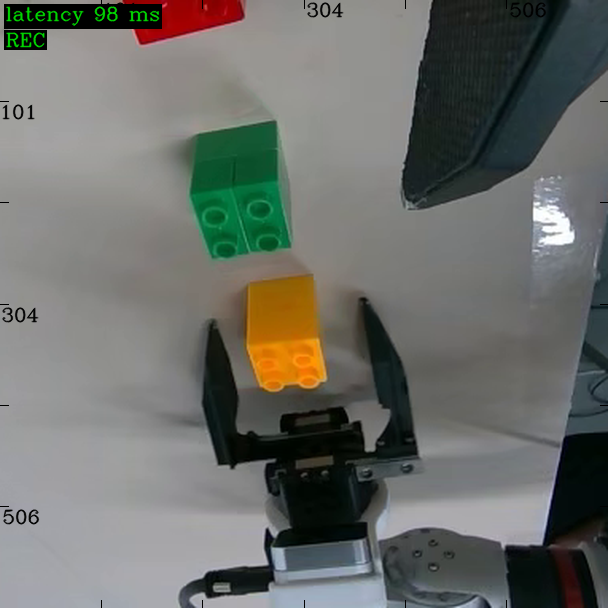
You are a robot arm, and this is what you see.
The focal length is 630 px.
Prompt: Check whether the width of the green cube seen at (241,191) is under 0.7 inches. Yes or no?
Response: No

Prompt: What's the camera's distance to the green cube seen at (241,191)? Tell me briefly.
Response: 8.3 inches or so.

